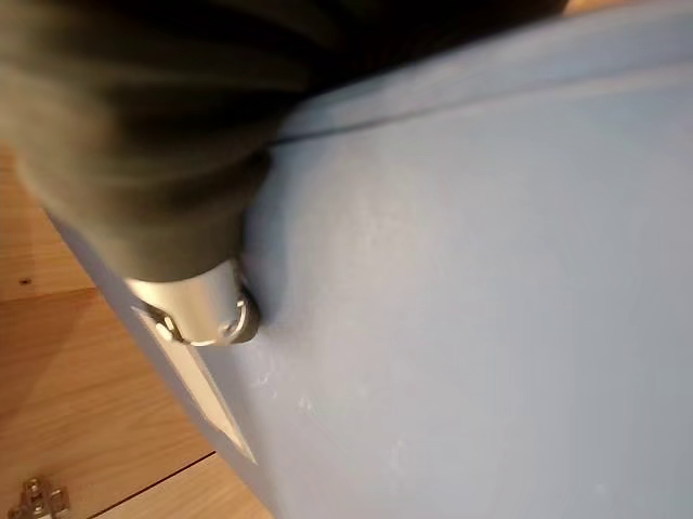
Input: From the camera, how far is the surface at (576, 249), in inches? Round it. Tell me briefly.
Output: From where the picture was taken, the surface at (576, 249) is about 2 in away.
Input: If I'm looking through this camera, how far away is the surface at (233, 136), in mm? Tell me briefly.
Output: The surface at (233, 136) lies at roughly 65 mm from the camera.
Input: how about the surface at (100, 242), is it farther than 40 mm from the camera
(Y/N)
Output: Y
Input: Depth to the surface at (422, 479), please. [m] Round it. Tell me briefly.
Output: In this image, the depth of the surface at (422, 479) is roughly 0.10 m.
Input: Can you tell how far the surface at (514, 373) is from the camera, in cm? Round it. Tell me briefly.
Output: Along the camera's viewing axis, the surface at (514, 373) is 6 cm out.
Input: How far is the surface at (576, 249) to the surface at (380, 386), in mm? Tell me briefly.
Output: Straight-line distance, the surface at (576, 249) to the surface at (380, 386): 55 mm.
